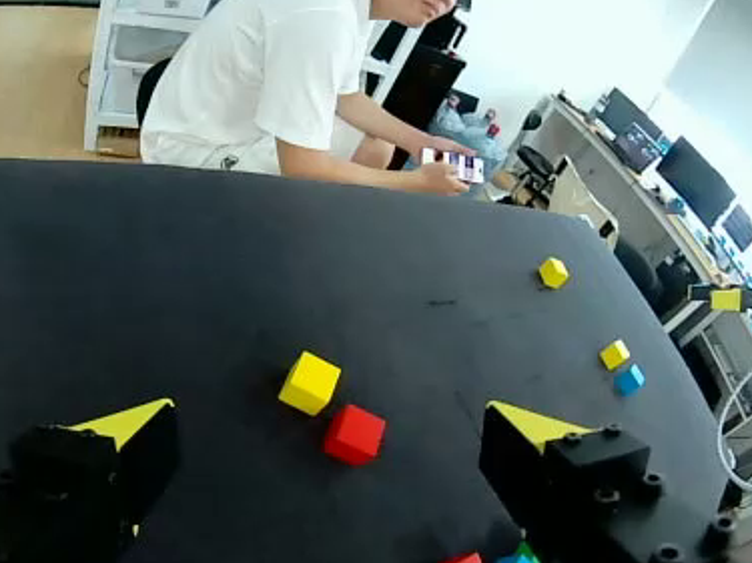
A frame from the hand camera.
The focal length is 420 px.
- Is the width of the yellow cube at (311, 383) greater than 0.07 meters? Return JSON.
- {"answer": false}
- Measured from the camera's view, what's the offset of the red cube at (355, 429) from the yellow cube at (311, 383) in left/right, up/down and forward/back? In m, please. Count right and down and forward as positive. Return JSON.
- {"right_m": 0.030, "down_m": 0.030, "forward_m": -0.012}
